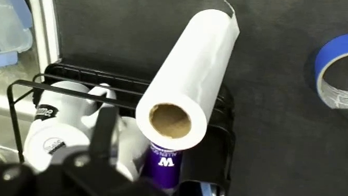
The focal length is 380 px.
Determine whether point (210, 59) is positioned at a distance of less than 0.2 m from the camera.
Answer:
no
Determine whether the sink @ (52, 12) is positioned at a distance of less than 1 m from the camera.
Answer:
yes
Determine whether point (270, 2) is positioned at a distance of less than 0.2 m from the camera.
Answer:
no
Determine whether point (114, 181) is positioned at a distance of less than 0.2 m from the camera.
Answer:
yes
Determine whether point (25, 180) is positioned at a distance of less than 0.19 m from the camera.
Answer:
yes
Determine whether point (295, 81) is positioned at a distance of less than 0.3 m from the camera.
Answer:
no
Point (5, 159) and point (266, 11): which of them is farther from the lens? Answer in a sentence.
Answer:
Point (5, 159) lies farther out.
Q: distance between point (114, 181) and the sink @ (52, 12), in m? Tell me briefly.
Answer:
0.51 m
